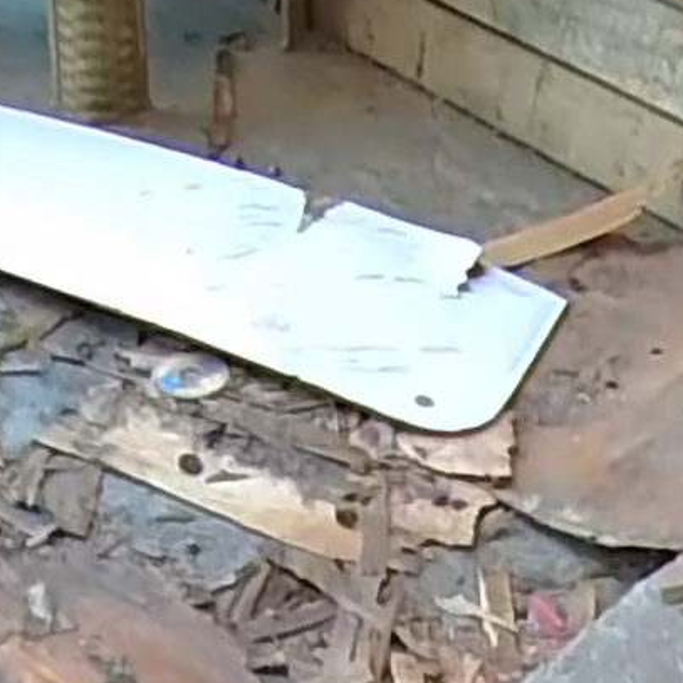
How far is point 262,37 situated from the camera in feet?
3.995

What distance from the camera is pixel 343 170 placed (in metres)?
1.049

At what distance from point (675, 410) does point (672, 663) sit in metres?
0.322

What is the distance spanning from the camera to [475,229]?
1.043 m

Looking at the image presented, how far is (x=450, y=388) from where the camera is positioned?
0.839 meters

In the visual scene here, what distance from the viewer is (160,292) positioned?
0.856 metres

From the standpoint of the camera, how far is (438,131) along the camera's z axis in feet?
3.645

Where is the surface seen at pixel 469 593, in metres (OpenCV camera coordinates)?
(0.078, 0.153, 0.711)

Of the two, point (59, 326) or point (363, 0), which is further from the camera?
point (363, 0)

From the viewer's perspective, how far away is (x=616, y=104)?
1.040 metres

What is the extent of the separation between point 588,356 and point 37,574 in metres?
0.440

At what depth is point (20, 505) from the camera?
2.374ft

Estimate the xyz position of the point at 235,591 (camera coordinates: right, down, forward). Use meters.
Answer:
(-0.063, 0.150, 0.694)

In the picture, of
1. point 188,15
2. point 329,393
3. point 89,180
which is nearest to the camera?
point 329,393

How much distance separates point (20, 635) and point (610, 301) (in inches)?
21.02

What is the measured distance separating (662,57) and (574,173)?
0.132 meters

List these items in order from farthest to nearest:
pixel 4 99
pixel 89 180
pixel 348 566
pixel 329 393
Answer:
pixel 4 99, pixel 89 180, pixel 329 393, pixel 348 566

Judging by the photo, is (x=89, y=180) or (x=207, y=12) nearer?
(x=89, y=180)

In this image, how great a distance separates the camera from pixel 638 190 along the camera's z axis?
3.377ft

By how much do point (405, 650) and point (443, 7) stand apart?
672 mm

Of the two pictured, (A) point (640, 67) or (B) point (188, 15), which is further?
(B) point (188, 15)

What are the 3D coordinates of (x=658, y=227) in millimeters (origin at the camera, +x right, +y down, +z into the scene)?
(272, -97, 1027)

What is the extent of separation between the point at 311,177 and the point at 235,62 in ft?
0.636
